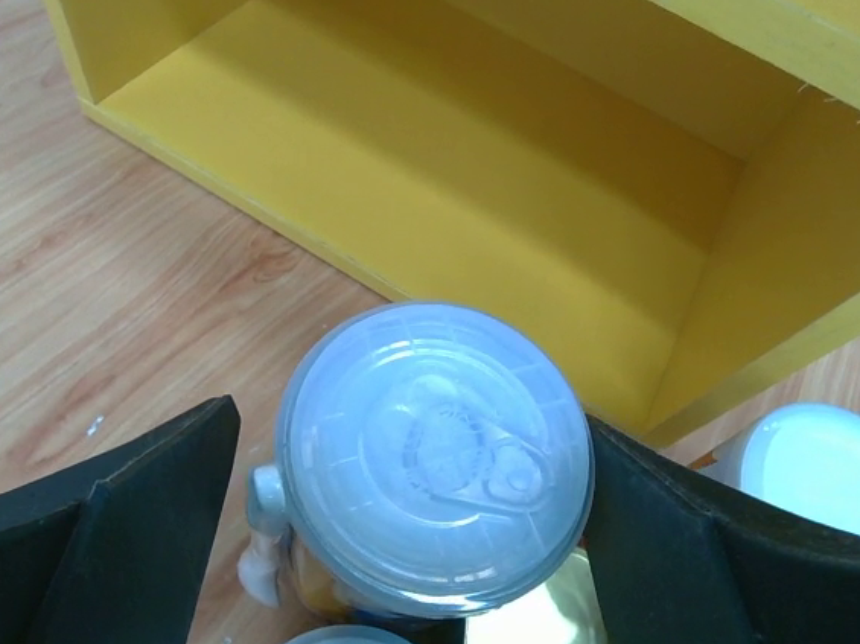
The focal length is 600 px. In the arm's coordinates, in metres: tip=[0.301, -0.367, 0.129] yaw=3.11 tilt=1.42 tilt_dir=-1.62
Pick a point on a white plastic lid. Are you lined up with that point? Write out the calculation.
White plastic lid: pixel (436, 462)
Where the gripper would land if it went straight down: (400, 420)
Offset right in the image ≈ 0.004 m
Offset up in the image ≈ -0.021 m
Image right, in the arm's axes = (cos(yaw), sin(yaw)) = (cos(3.11), sin(3.11)) = (-1.000, 0.032)
Image up, in the arm's axes = (-sin(yaw), cos(yaw)) = (-0.032, -1.000)
Move = offset right · image right + offset up · image up = 0.004 · (-1.000, 0.032) + (-0.021) · (-0.032, -1.000) = (-0.003, 0.021) m
Target = tip + move = (0.301, -0.367) + (-0.003, 0.021) = (0.298, -0.346) m
Length of the move = √((-0.003)² + 0.021²) = 0.021 m
Lined up (within 0.02 m)? 0.021 ≥ 0.02, so no
